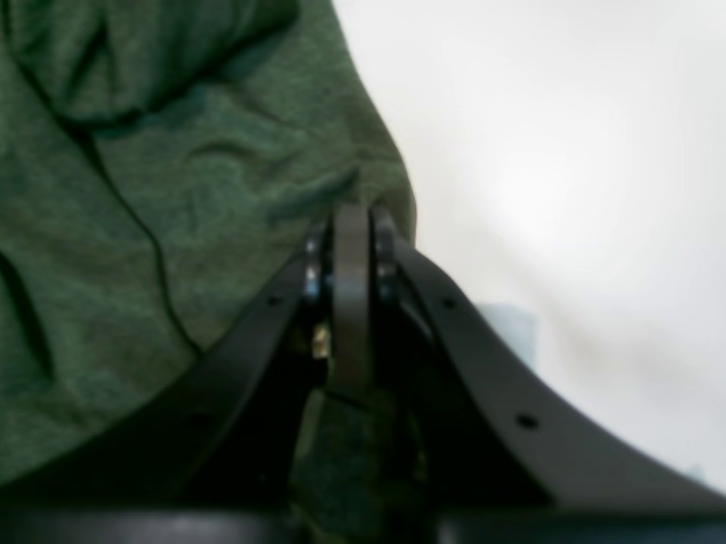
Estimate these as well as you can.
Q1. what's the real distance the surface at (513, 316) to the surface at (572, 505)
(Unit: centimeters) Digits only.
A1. 10.5

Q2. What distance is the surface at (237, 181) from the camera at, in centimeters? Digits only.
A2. 13.2

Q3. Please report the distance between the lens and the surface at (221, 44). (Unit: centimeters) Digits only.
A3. 13.0

